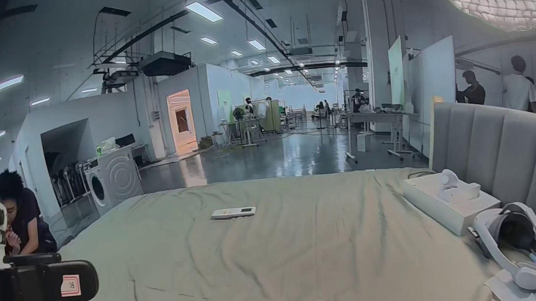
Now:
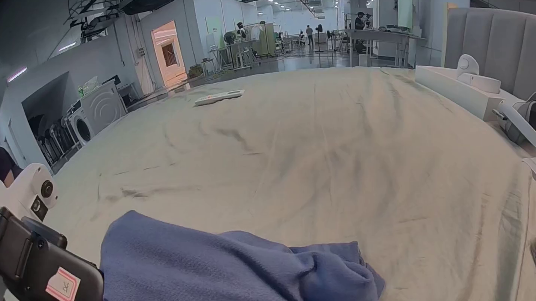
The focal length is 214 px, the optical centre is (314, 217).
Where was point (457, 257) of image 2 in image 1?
out of view
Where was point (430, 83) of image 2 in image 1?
[415, 199]
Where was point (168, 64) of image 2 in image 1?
[181, 130]
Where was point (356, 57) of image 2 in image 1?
[354, 137]
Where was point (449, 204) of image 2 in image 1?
out of view
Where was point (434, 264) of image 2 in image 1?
out of view
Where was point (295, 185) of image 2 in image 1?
out of view
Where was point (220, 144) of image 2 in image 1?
[243, 284]
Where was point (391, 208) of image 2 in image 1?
out of view
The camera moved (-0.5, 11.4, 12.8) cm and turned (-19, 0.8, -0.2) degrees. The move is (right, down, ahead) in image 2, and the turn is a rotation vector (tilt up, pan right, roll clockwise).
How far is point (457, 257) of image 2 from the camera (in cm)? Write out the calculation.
In image 1: out of view, so can't triangulate
Depth ≈ 15.3 cm
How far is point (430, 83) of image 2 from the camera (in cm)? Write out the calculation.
In image 1: (415, 199)
Lens distortion: too large to triangulate
Depth ≈ 47.3 cm
